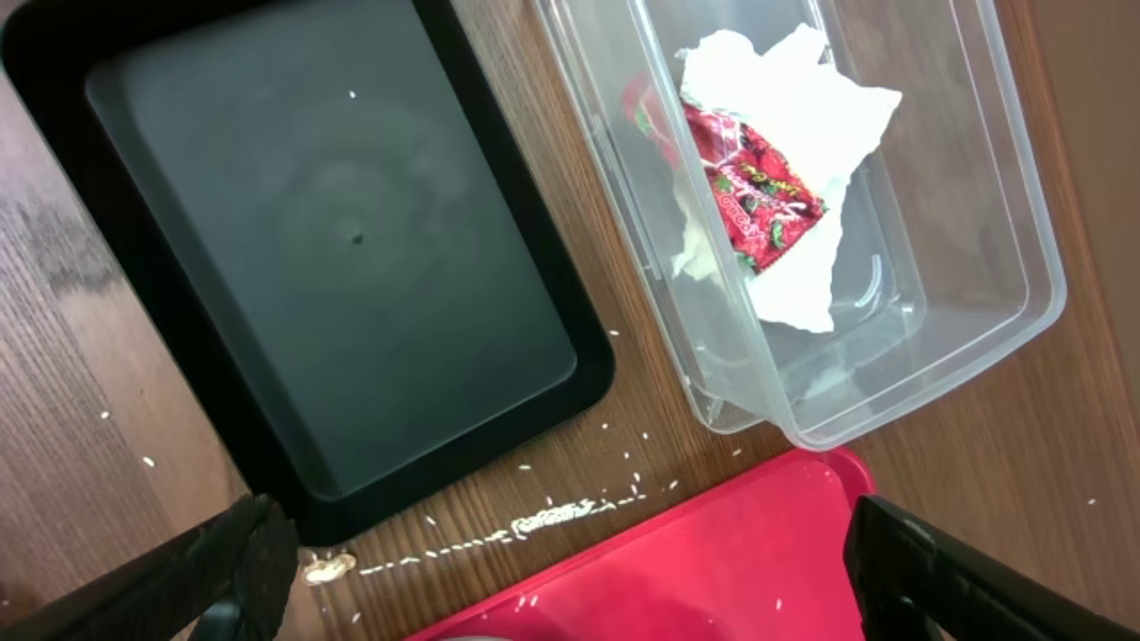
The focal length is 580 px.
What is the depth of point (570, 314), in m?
0.342
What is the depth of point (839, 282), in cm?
38.6
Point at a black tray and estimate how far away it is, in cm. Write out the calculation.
Position in the image: (385, 337)
Edges: (140, 298), (494, 102)
Apparent size = sqrt((494 - 140)^2 + (298 - 102)^2) = 405 px
True size: about 20.4 cm
Distance = focal length * true size / apparent size = 580 * 20.4 / 405 = 29.2 cm
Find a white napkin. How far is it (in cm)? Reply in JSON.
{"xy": [822, 116], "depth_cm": 33.8}
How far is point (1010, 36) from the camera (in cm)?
42.5
